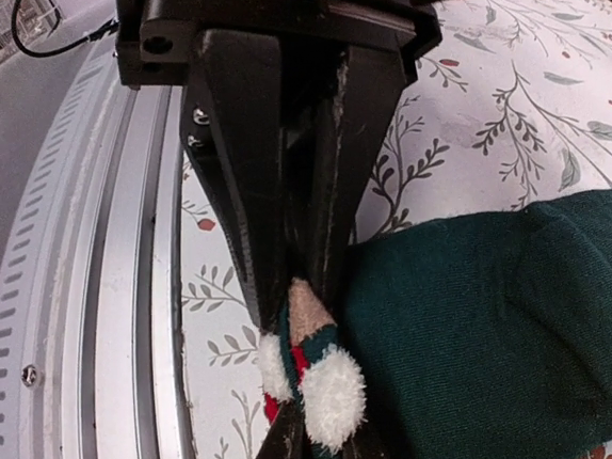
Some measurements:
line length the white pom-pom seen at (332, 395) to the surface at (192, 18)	89 millimeters.
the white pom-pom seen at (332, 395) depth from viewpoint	74 millimeters.
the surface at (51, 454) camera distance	103 millimeters.
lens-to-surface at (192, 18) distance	70 millimeters.
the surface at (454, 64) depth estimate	177 millimeters.
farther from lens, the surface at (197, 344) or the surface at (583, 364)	The surface at (197, 344).
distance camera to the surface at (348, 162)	92 millimeters.
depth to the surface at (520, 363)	80 millimeters.
